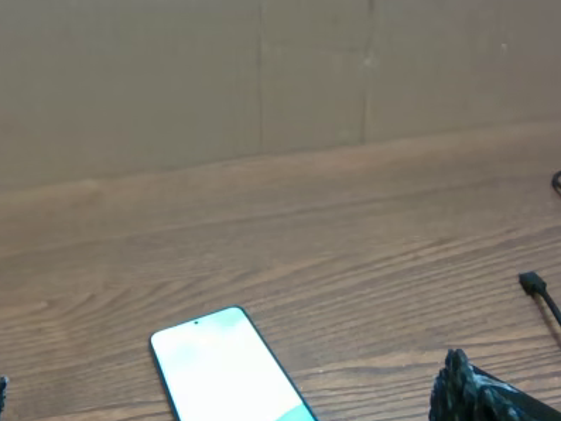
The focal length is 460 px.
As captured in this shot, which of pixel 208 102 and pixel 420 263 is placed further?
pixel 208 102

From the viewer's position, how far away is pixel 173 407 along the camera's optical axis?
10.96 inches

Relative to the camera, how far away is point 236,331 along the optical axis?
33.2 centimetres

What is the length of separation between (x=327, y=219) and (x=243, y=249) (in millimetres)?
101

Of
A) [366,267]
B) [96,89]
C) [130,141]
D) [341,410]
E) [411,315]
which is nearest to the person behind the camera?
[341,410]

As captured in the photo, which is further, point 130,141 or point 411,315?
point 130,141

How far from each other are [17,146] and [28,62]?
0.106m

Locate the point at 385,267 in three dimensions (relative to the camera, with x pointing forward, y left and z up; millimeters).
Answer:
(414, -89, -50)

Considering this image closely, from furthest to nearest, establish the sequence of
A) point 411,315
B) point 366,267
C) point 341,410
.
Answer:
point 366,267 > point 411,315 > point 341,410

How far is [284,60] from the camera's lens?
0.597 metres

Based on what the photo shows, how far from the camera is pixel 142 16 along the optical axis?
526mm

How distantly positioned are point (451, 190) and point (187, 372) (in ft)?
1.232

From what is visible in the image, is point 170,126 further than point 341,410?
Yes

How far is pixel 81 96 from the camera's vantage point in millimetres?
544

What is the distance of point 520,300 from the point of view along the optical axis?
377mm

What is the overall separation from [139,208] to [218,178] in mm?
112

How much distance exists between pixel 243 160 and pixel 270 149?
0.042 meters

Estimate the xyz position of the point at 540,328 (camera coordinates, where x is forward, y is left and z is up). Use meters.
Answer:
(0.349, -0.184, -0.084)

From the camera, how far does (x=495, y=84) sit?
0.698 meters

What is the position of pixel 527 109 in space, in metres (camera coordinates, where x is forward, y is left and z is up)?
(0.733, -0.364, 0.150)

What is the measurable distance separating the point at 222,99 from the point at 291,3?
14.2 cm

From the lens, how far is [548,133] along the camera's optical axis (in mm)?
690

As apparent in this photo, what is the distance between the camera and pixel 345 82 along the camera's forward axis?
24.96 inches
